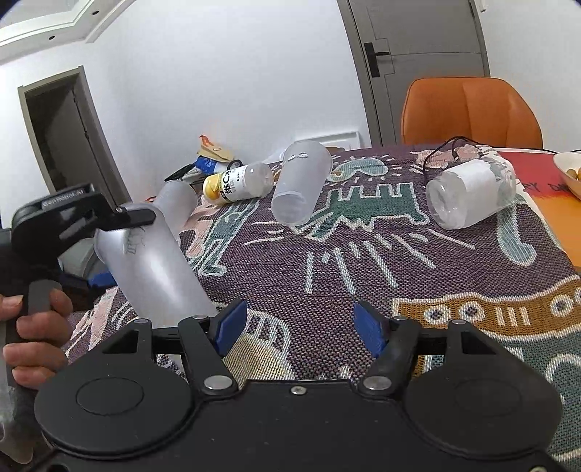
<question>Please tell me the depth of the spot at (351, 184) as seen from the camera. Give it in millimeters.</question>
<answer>The depth is 431 mm.</answer>
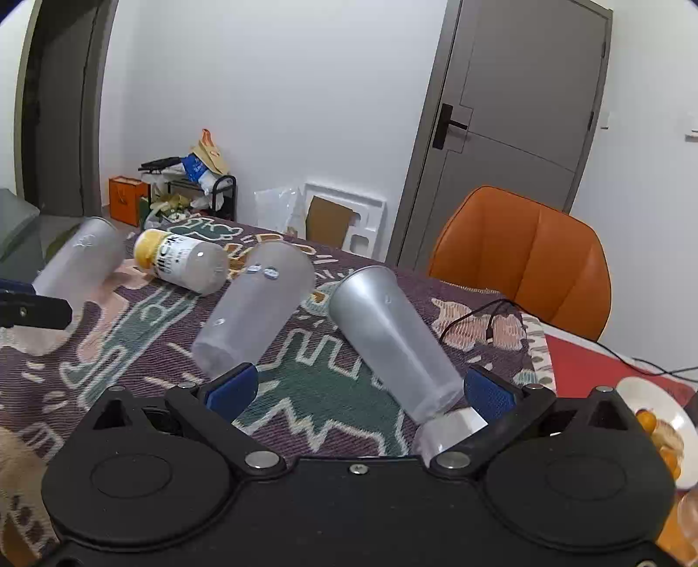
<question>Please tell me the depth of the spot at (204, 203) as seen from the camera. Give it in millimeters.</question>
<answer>The depth is 1686 mm.</answer>
